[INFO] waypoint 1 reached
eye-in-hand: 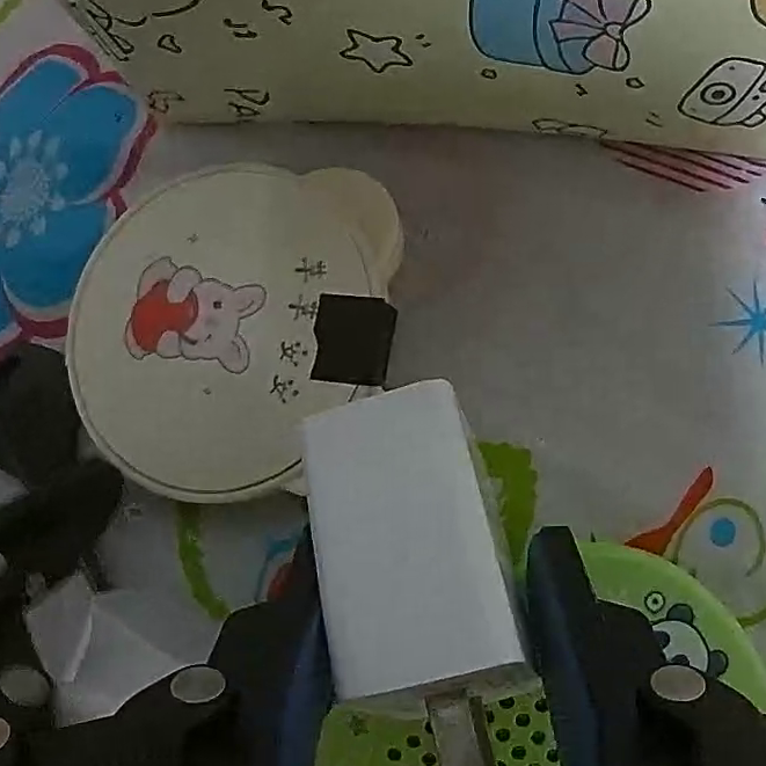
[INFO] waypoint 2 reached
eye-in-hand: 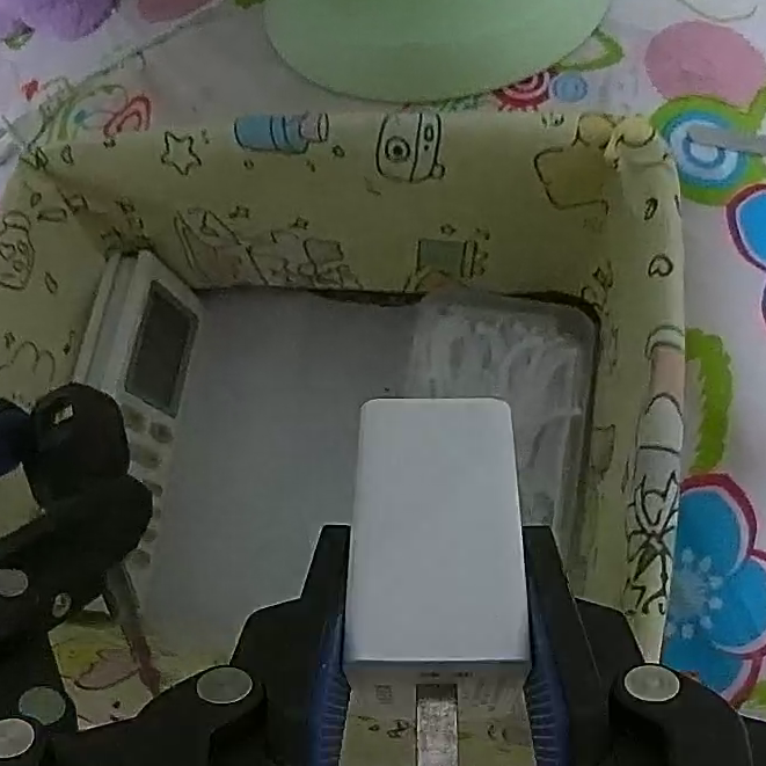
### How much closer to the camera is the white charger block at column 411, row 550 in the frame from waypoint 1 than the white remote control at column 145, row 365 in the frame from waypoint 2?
5.2 inches

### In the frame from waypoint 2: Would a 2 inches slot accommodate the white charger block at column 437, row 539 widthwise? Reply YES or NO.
YES

